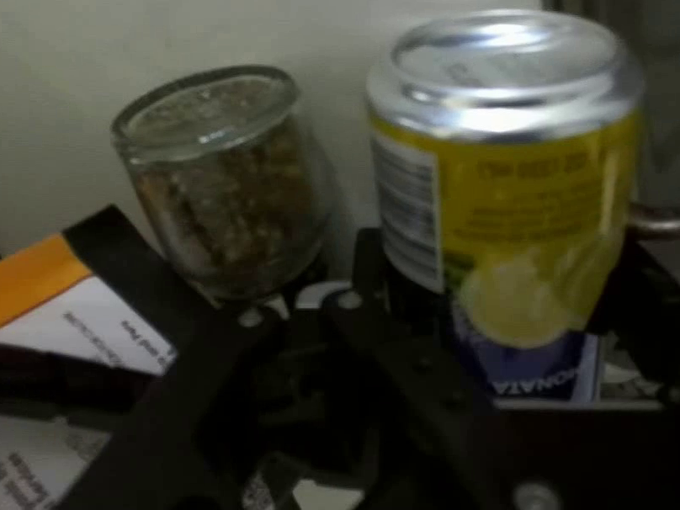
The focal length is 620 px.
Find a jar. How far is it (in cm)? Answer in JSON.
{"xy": [227, 166], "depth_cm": 13.3}
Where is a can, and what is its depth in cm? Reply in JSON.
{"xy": [537, 184], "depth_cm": 11.1}
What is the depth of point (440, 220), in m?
0.12
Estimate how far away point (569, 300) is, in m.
0.13
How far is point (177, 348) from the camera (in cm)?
14.0
